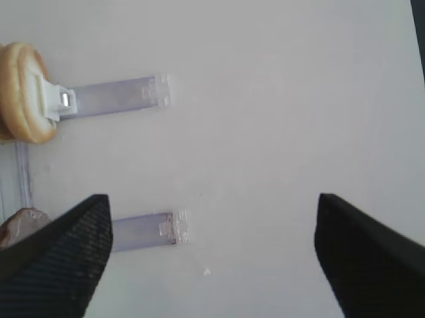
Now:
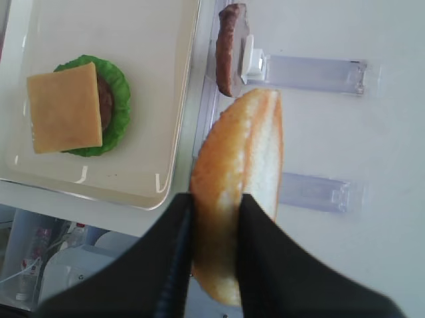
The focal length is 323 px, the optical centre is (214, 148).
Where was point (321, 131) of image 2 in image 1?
[152, 285]
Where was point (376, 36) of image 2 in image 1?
[174, 185]
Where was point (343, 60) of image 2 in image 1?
[151, 213]
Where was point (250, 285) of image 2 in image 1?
on the gripper
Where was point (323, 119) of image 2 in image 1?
[149, 274]
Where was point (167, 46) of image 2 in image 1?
out of view
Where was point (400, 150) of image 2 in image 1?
[222, 283]
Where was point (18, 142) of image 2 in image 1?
out of view
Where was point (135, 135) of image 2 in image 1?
out of view
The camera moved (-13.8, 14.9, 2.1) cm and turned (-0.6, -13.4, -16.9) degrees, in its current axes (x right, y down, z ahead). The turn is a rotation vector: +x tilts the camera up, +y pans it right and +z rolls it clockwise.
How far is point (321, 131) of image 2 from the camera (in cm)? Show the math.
In image 1: (152, 285)
Lens distortion: small
With the camera's turn undone = (152, 285) rotated by (0.6, 13.4, 16.9) degrees = (192, 265)
Shift in y = 265 − 131 = 134 px
Pixels from centre = 265 − 148 = 117 px
Depth = (focal length × move down − pixels from centre × move ahead) / shift = (323 × 14.9 − 117 × 2.1) / 134 = (4812.7 − 245.7) / 134 = 4567 / 134 = 34.1 cm
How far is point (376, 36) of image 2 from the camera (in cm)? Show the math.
In image 1: (174, 185)
Lens distortion: small
With the camera's turn undone = (174, 185) rotated by (0.6, 13.4, 16.9) degrees = (240, 179)
Shift in y = 179 − 36 = 143 px
Pixels from centre = 179 − 148 = 31 px
Depth = (focal length × move down − pixels from centre × move ahead) / shift = (323 × 14.9 − 31 × 2.1) / 143 = (4812.7 − 65.1) / 143 = 4747.6 / 143 = 33.2 cm
